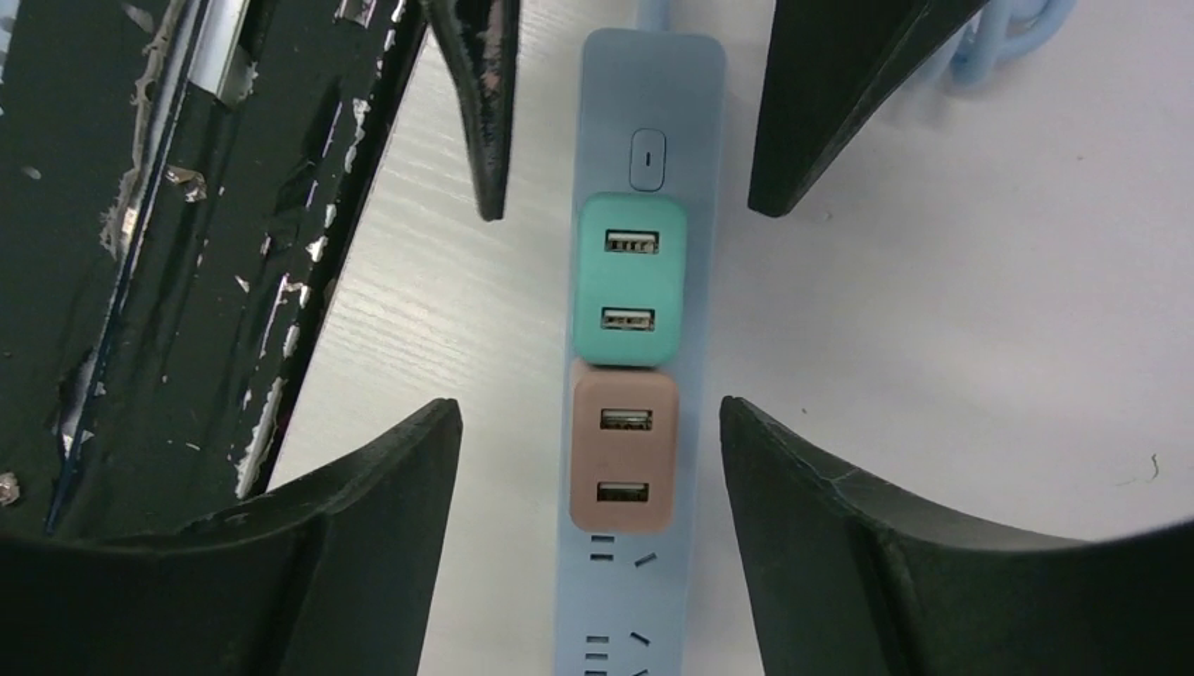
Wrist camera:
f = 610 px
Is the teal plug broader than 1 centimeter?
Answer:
yes
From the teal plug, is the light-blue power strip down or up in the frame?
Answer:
up
